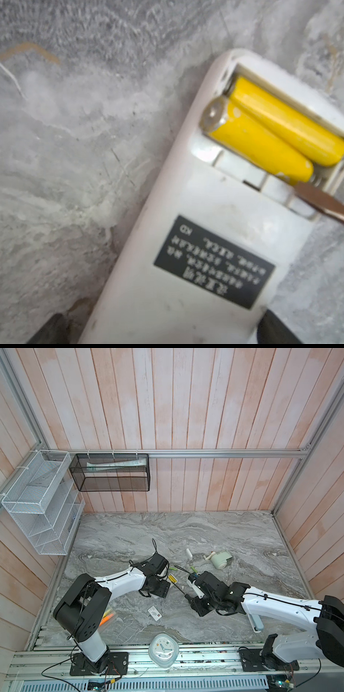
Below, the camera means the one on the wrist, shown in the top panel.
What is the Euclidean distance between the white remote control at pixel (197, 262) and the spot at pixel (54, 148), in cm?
Best guess: 6.0 centimeters.
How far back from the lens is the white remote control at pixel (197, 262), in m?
Around 0.076 meters.
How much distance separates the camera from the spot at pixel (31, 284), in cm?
The camera is 9.0 centimeters from the spot at pixel (31, 284).
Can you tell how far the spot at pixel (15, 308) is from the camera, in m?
0.090 meters.
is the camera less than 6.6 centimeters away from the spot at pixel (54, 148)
no
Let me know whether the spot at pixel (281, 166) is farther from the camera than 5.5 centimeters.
yes
